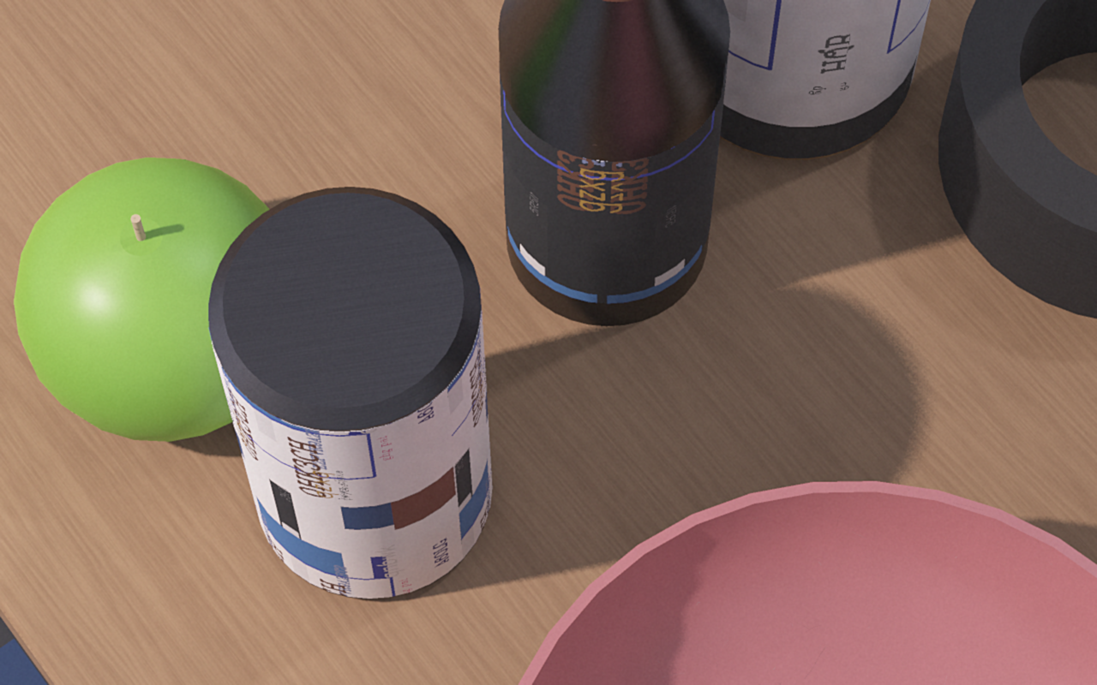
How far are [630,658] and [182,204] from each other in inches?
6.68

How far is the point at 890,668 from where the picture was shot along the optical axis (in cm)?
71.2

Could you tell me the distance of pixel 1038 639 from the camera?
0.70m

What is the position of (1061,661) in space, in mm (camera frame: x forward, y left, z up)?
(697, -135, -84)

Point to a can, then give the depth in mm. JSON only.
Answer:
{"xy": [356, 388], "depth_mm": 624}

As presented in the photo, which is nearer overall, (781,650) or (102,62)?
(781,650)

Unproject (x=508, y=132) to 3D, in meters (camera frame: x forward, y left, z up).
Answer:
(0.704, 0.011, 0.056)

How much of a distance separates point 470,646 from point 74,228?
0.16 meters

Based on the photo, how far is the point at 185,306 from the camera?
695mm

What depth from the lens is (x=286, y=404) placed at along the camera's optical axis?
2.048 ft

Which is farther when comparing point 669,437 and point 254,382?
point 669,437

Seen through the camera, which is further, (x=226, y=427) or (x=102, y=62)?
(x=102, y=62)

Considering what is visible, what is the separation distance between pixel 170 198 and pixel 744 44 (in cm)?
16.5

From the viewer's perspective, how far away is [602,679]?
0.69 m

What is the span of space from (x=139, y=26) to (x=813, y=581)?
10.84 inches

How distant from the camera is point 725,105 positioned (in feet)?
2.54

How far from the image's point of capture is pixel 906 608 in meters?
0.71

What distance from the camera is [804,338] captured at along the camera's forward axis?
0.77m
